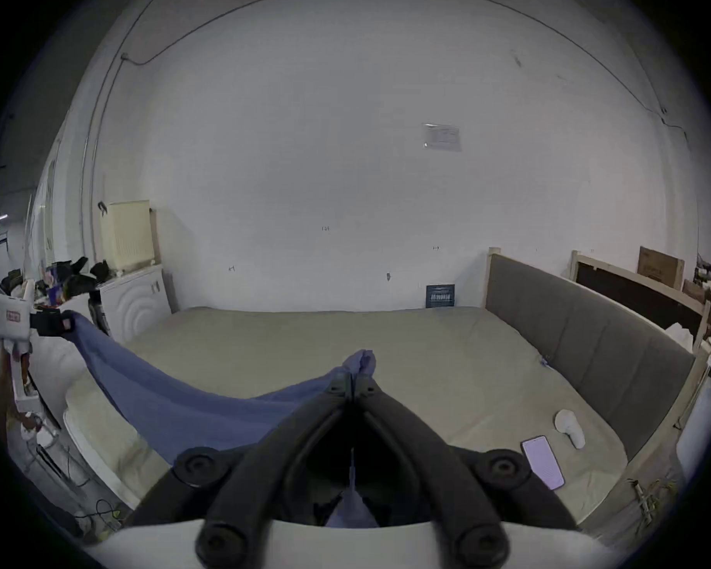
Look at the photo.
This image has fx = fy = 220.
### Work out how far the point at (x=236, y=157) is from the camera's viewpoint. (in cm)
107.4 centimeters.

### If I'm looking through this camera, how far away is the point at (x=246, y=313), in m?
Maybe 1.231 meters.

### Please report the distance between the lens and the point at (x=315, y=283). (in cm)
The depth is 125.5 centimeters.

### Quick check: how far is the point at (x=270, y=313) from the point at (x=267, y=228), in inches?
The distance is about 19.6 inches.

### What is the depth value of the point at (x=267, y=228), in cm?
About 118.7 centimeters from the camera.

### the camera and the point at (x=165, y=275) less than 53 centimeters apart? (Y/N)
N

